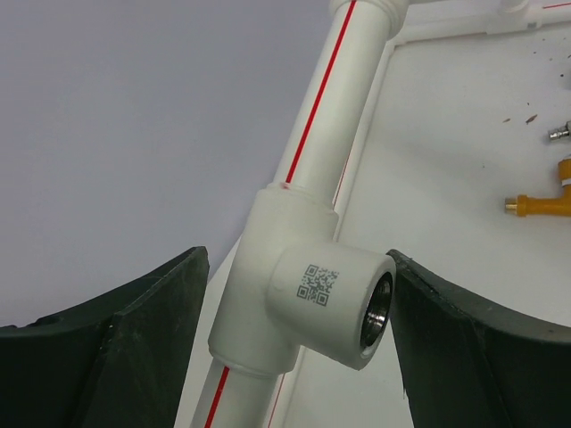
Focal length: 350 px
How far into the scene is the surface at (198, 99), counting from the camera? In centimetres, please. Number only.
49.5
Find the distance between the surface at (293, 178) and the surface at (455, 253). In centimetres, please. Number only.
39.5
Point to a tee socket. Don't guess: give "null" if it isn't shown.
(335, 303)
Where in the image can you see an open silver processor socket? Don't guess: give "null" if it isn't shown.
null
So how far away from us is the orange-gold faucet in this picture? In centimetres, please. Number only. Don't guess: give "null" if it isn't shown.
40.5
